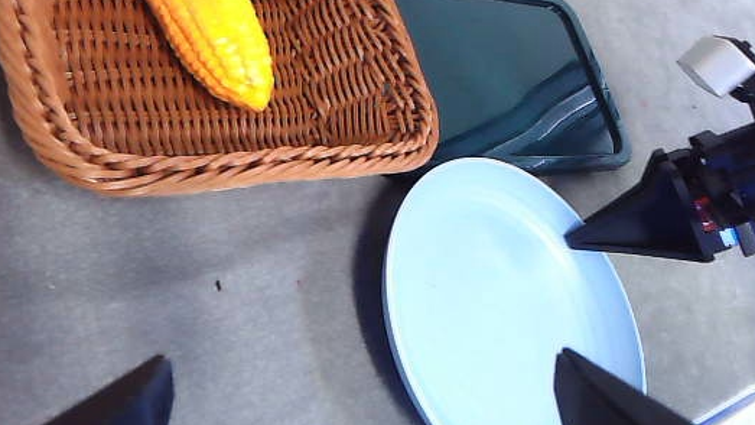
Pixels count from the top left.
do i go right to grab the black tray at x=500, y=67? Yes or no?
yes
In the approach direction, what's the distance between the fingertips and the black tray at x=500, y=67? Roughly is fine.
40 centimeters along the approach axis.
